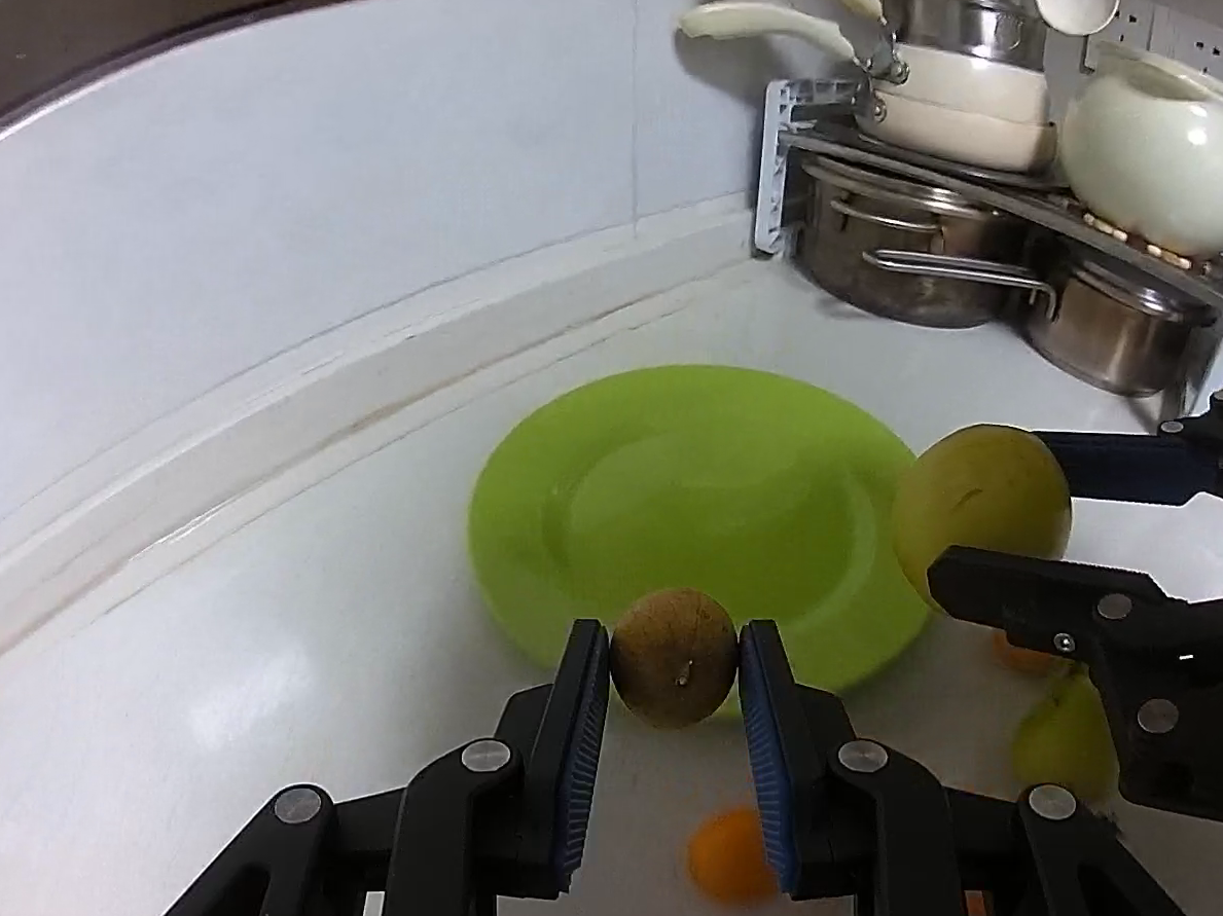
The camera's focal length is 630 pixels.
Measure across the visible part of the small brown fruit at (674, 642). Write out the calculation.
Physical size ≈ 2.8 cm
Edge pixels: (674, 588), (674, 730)
Size in the image = 730 - 588 = 142 px
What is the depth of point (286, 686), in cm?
22.4
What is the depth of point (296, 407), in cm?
31.8
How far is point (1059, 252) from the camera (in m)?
0.41
